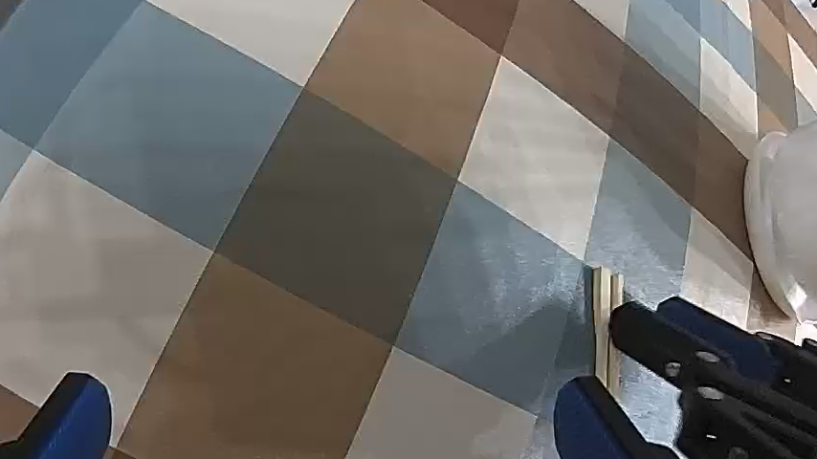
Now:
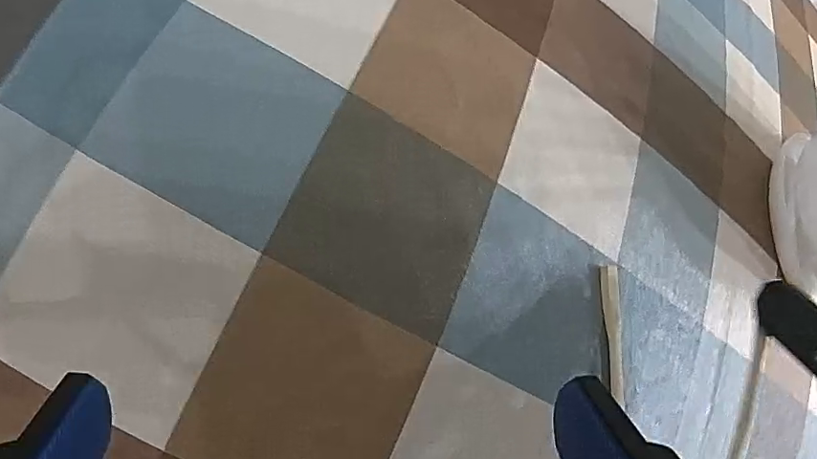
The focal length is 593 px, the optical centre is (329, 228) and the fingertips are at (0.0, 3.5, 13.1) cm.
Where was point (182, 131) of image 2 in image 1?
[137, 130]
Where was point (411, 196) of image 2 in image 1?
[369, 194]
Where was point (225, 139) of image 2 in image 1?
[179, 137]
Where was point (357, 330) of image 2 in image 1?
[311, 328]
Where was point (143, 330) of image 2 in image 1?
[94, 329]
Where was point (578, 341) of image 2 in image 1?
[544, 340]
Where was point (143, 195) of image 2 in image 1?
[97, 195]
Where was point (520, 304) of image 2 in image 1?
[482, 303]
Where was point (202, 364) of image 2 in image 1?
[153, 363]
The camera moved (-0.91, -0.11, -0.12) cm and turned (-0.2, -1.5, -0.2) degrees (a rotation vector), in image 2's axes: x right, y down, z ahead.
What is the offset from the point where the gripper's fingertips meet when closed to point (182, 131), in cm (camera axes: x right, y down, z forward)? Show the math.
In image 1: (137, 130)
Lens distortion: too large to triangulate
Depth by eye ≈ 17.3 cm
Right of the camera = (x - centre x) × depth / focal length = (182 - 329) × 17.3 / 593 = -4.3 cm
Down from the camera = (y - centre y) × depth / focal length = (131 - 228) × 17.3 / 593 = -2.8 cm
Offset = (right, down, depth) - fingertips = (-4.3, -2.8, 17.3) - (0.0, 3.5, 13.1) = (-4.3, -6.3, 4.2) cm
If I closed now, would that point be between the fingertips? no
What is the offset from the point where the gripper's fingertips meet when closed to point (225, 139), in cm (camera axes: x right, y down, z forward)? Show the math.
In image 1: (179, 137)
Lens distortion: too large to triangulate
Depth by eye ≈ 17.7 cm
Right of the camera = (x - centre x) × depth / focal length = (225 - 329) × 17.7 / 593 = -3.1 cm
Down from the camera = (y - centre y) × depth / focal length = (139 - 228) × 17.7 / 593 = -2.7 cm
Offset = (right, down, depth) - fingertips = (-3.1, -2.7, 17.7) - (0.0, 3.5, 13.1) = (-3.1, -6.2, 4.6) cm
If I closed now, would that point be between the fingertips? no
